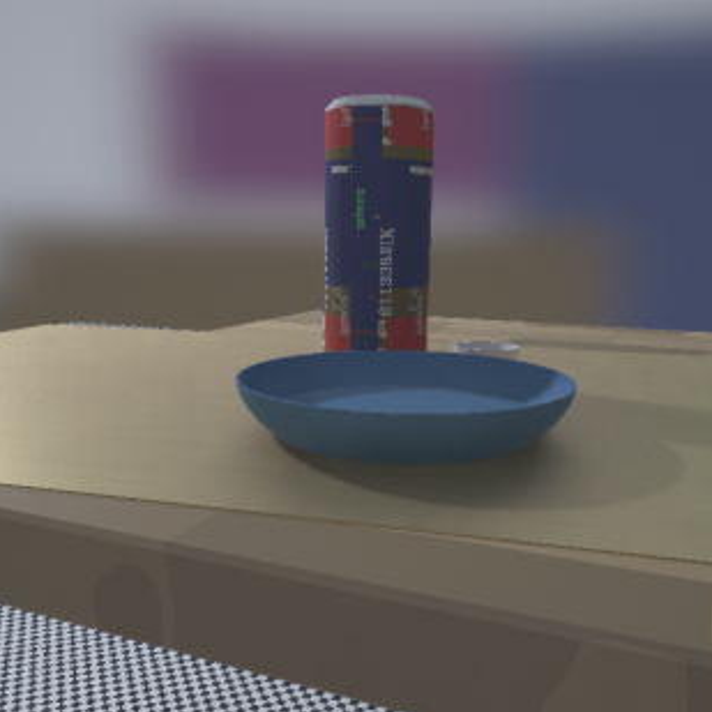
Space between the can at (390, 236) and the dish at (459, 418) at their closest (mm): 14 mm
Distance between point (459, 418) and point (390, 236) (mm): 150 mm
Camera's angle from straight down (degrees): 81 degrees
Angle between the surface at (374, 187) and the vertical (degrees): 0 degrees
